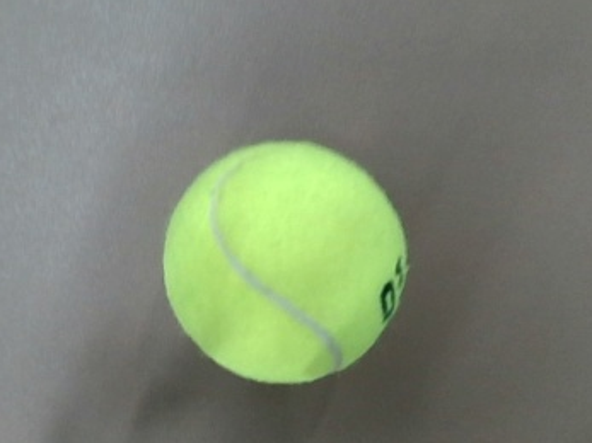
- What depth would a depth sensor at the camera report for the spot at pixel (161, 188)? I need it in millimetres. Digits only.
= 171
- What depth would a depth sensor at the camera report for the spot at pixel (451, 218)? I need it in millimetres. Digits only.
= 183
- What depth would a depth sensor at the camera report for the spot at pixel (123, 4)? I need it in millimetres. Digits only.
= 161
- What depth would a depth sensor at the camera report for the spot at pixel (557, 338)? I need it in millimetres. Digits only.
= 194
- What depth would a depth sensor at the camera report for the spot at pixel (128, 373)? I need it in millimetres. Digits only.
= 179
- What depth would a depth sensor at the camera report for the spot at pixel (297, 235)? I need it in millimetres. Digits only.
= 140
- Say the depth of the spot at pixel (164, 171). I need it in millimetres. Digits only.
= 171
